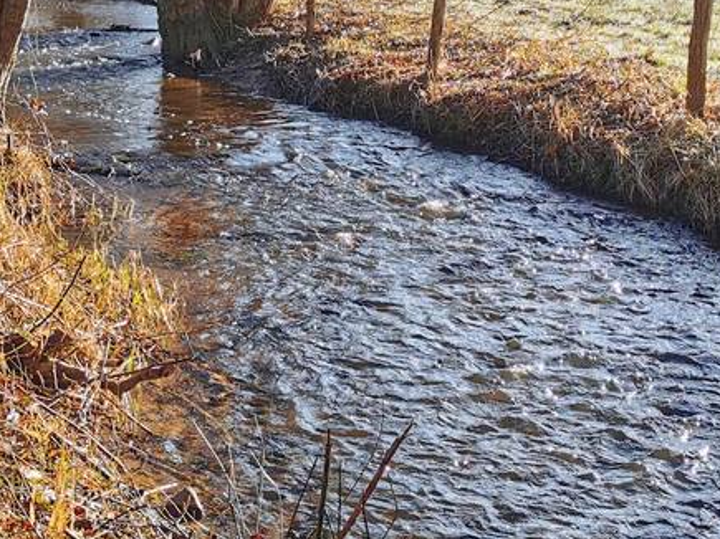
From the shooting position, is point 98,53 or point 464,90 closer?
point 464,90

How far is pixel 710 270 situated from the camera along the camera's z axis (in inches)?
340

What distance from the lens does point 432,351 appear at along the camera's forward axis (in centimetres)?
721

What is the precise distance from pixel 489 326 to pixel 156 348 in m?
2.13

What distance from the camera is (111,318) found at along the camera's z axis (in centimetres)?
685

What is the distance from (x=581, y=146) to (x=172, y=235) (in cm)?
378

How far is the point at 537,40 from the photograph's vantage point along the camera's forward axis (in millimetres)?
13752

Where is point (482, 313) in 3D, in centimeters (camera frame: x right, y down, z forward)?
(80, 28, 783)

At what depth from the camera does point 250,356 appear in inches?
276

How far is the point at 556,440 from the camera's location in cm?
615

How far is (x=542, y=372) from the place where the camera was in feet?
22.8

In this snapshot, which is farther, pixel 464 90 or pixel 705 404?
pixel 464 90

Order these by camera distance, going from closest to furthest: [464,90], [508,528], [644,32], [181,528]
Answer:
[181,528] → [508,528] → [464,90] → [644,32]

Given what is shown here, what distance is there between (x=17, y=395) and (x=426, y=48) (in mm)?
9924

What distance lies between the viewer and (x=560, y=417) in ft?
21.0

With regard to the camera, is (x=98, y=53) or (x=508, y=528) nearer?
(x=508, y=528)

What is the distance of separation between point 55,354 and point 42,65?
10.8m

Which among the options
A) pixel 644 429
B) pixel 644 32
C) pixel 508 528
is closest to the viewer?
pixel 508 528

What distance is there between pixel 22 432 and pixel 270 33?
11.8 metres

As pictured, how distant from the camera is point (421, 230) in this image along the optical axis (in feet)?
31.2

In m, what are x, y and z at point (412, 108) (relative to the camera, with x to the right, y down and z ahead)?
(0.57, -1.72, 12.73)

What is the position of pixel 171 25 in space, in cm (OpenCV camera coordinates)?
(-259, -335, 1634)

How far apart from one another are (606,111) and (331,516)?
6.64m
